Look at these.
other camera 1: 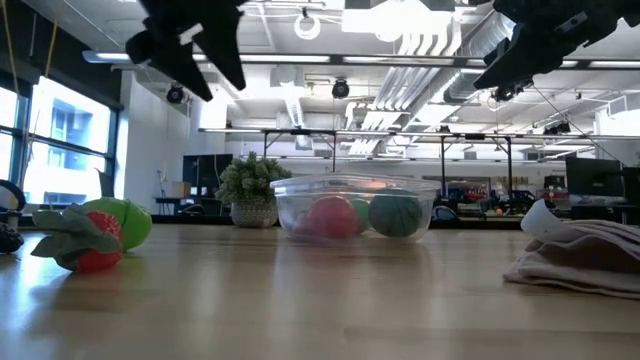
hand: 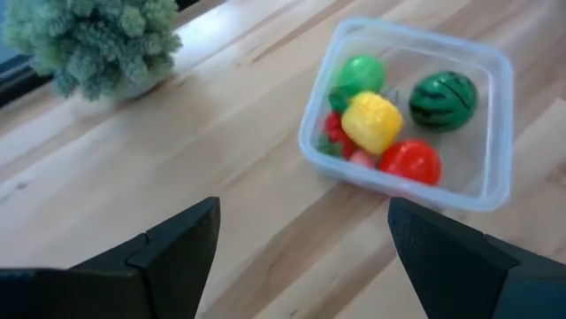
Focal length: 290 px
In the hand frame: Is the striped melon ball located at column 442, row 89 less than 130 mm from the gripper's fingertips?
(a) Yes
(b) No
(b) No
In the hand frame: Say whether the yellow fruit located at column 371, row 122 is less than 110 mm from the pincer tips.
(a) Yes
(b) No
(b) No
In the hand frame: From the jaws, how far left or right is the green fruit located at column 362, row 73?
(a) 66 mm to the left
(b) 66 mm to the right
(b) 66 mm to the right
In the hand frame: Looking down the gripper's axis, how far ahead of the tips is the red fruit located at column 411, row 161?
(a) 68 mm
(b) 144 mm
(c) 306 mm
(b) 144 mm
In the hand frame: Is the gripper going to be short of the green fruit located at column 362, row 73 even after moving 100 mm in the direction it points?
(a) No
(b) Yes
(b) Yes
